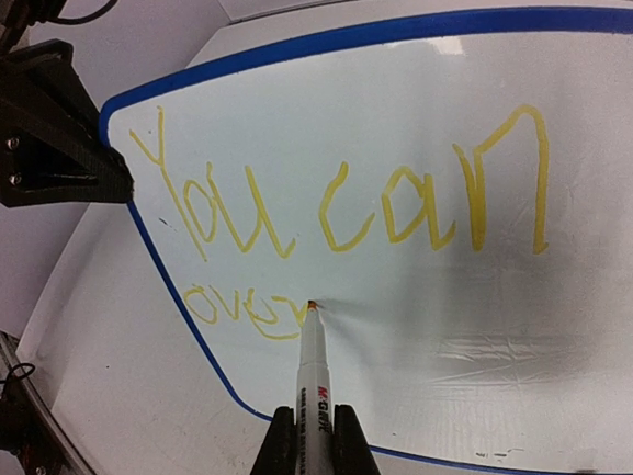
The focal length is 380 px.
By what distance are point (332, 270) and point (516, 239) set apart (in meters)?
0.063

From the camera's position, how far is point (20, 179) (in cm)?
14.5

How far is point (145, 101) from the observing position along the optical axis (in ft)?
0.408

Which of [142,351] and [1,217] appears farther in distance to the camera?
[1,217]

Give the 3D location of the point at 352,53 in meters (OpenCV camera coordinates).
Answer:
(0.009, -0.046, 0.087)

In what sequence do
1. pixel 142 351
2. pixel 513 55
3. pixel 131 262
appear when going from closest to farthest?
pixel 513 55 < pixel 142 351 < pixel 131 262

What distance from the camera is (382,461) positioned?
0.209 meters

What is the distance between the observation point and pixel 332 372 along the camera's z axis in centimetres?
16.7

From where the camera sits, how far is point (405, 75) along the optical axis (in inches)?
3.34

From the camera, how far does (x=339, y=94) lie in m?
0.095

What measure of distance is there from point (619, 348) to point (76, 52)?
703mm

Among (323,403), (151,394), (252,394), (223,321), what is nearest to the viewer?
(323,403)

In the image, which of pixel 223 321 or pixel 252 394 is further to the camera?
pixel 252 394

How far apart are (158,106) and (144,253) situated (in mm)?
323

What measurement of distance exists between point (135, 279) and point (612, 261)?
0.422 meters

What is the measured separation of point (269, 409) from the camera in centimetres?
22.1

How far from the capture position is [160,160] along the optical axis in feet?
0.454

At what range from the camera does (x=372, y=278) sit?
0.126 metres

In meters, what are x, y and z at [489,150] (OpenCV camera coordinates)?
(0.043, -0.022, 0.086)

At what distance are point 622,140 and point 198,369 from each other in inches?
12.60

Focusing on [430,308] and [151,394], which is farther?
[151,394]

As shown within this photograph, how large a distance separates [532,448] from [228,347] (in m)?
0.166

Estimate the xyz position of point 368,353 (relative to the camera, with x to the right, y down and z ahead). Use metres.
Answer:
(0.021, 0.048, 0.150)
